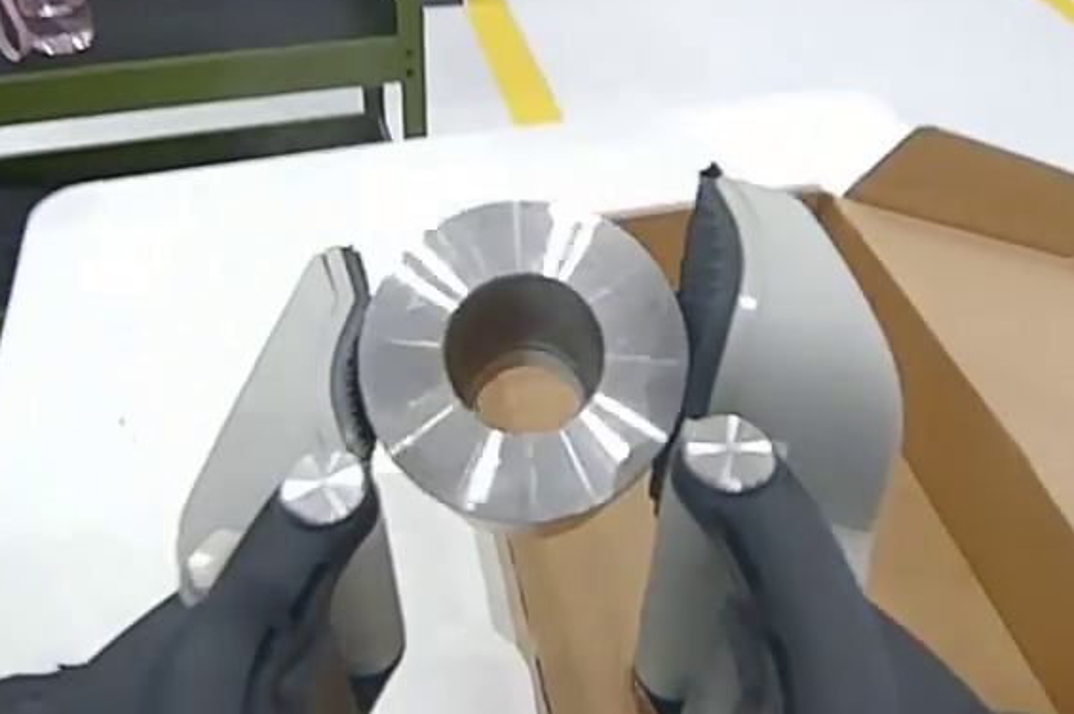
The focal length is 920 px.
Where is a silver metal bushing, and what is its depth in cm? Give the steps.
Location: (449, 308)
Edge pixels: (410, 478), (641, 247)
Span in the image = sqrt((641 - 410)^2 + (478 - 247)^2) = 327 px
True span ≈ 4.0 cm
Depth = focal length * true span / span in the image = 920 * 4.0 / 327 = 11.3 cm
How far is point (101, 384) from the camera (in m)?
0.47
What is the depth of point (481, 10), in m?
2.03
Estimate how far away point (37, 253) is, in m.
0.54
